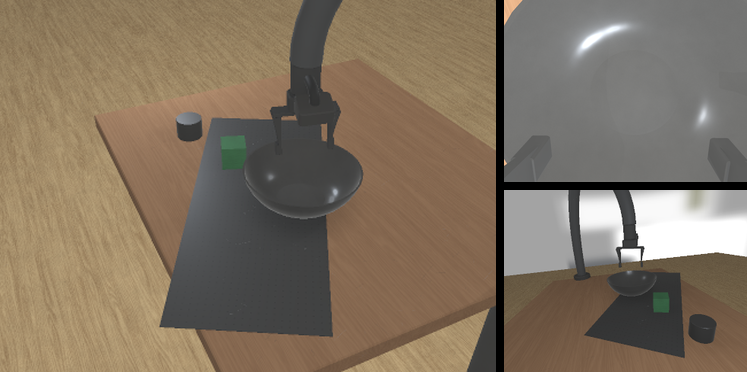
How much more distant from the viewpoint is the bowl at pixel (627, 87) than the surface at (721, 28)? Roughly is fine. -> About 46 millimetres
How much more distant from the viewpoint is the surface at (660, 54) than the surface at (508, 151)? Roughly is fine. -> About 28 millimetres
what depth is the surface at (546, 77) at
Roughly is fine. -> About 170 millimetres
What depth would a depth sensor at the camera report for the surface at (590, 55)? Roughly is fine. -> About 180 millimetres
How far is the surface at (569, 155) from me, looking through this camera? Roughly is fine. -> About 185 millimetres
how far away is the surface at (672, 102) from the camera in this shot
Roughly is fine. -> About 190 millimetres
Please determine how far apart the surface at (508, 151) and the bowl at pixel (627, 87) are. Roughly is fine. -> About 103 millimetres
